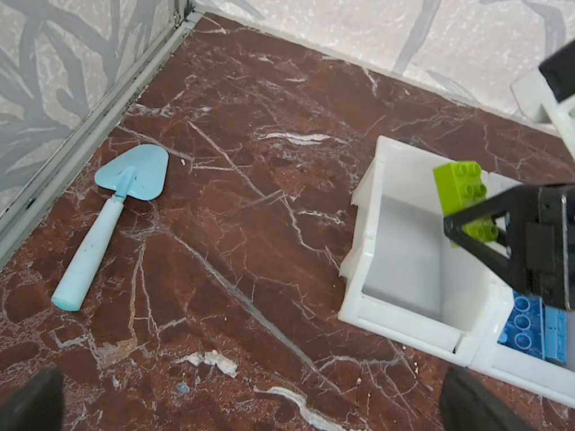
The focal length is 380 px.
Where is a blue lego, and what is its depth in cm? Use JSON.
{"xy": [555, 331], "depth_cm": 36.5}
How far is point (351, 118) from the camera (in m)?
0.54
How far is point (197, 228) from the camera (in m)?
0.41
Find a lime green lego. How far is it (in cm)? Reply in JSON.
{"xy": [461, 190], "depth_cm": 30.9}
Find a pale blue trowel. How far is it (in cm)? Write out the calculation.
Position in the image: (134, 174)
Endpoints: (59, 282), (154, 145)
Size in the image = √((154 - 59)² + (282 - 145)²) = 167 px
True size ≈ 17.5 cm
Depth = focal length · true size / size in the image = 380 · 17.5 / 167 = 39.8 cm
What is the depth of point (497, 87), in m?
0.61
